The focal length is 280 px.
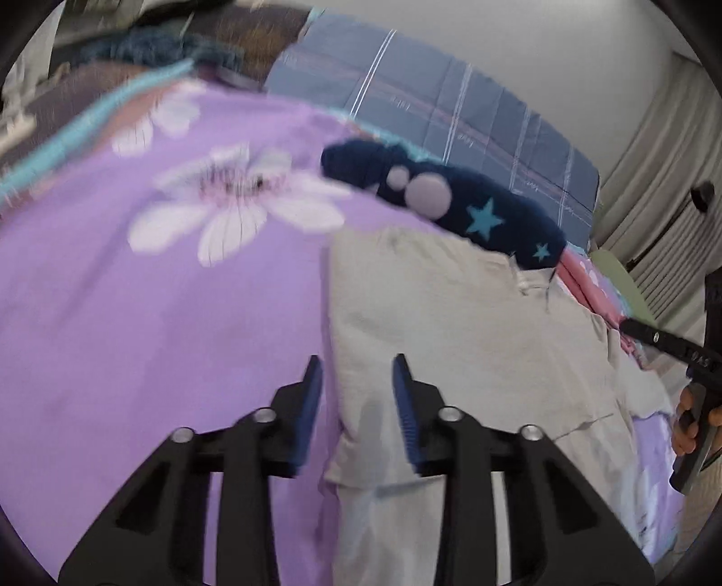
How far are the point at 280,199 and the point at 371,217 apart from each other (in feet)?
0.31

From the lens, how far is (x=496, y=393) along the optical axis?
17.5 cm

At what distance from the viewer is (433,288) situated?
223 mm

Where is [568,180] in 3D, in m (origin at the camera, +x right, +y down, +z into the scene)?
(0.930, -0.496, 0.894)

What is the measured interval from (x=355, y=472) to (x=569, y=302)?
1.366 feet

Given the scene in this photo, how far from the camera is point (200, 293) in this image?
15.3cm

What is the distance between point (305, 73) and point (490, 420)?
84.7 centimetres

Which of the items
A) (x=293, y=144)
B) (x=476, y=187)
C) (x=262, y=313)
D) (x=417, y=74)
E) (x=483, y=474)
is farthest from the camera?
(x=417, y=74)

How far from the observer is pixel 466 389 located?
16.7cm

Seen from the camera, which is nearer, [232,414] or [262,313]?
[232,414]

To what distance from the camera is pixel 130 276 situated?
144 mm

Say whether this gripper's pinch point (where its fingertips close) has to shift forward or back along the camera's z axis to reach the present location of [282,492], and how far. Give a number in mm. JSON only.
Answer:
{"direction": "back", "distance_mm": 35}

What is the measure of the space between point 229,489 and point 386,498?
0.288 feet

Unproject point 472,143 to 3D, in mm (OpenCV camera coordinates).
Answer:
(378, -496, 769)

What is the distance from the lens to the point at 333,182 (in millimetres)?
336

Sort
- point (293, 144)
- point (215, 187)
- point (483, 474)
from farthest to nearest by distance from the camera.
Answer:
point (293, 144) > point (215, 187) > point (483, 474)

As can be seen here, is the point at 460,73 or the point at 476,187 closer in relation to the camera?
the point at 476,187

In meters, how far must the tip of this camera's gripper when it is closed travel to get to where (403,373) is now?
0.03

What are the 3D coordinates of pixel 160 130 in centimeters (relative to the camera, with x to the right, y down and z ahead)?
(-27.8, -22.9, 26.6)

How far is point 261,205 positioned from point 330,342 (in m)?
0.15

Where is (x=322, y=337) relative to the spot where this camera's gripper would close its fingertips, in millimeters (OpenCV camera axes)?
(-20, -9, 28)

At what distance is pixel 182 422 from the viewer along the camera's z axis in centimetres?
9.9

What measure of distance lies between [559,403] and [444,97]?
91.3 cm

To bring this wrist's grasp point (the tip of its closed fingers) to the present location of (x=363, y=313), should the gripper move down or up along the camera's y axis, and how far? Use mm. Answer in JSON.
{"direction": "up", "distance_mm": 22}

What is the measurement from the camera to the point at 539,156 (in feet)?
2.79

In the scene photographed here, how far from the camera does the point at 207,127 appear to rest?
12.29 inches
